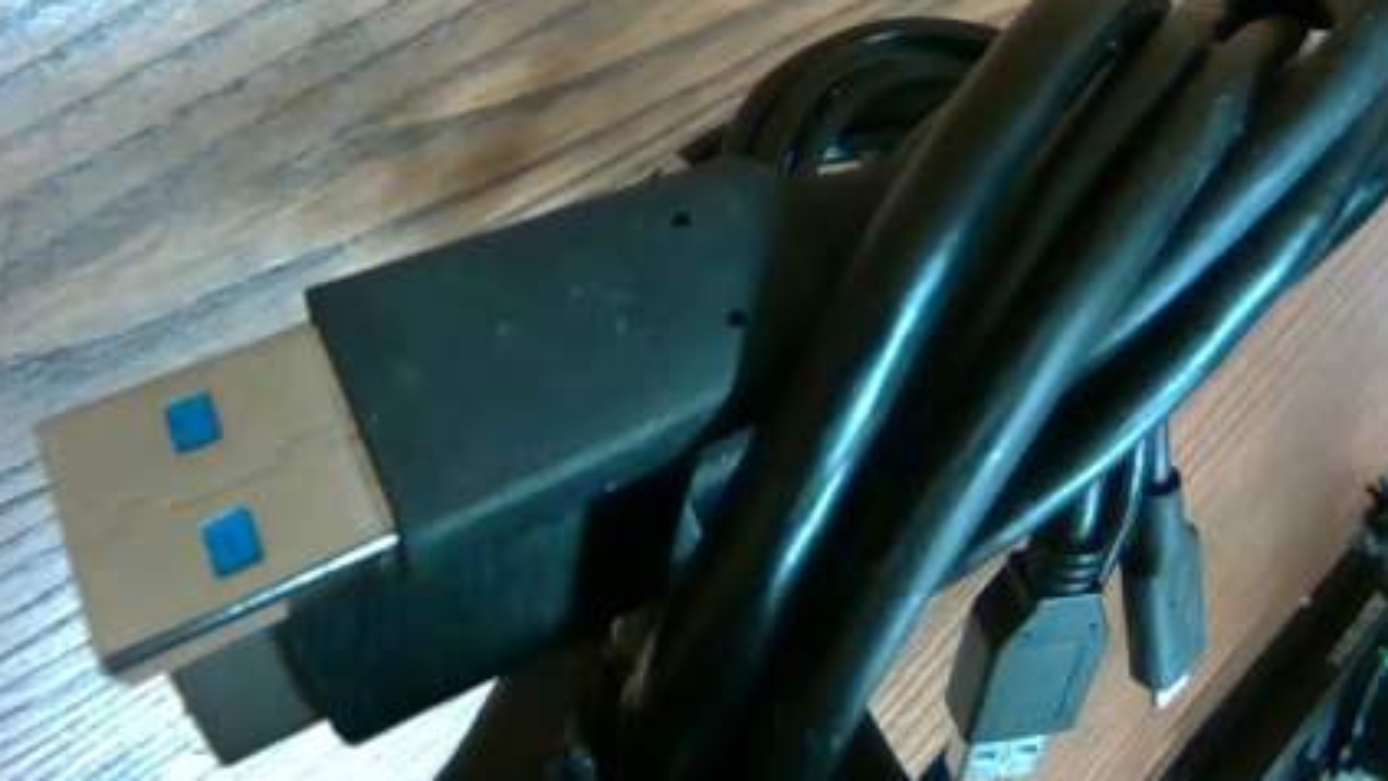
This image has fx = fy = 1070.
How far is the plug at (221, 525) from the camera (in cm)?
7.6
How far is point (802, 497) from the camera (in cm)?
7.1
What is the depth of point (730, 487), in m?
0.076
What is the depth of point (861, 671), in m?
0.069
